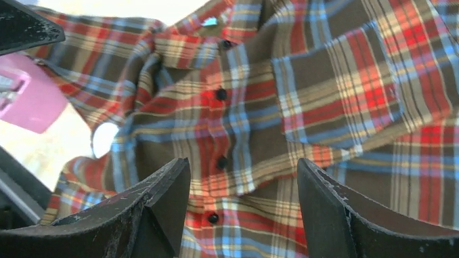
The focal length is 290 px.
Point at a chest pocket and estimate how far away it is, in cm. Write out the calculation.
Location: (340, 87)
Edges: (281, 115), (393, 73)
Apparent size = √((393 - 281)² + (115 - 73)²) = 120 px
True size ≈ 12.0 cm
Depth = focal length · true size / apparent size = 290 · 12.0 / 120 = 29.0 cm
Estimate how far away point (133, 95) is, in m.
0.354
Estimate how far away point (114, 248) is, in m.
0.066
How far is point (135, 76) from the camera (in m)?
0.374
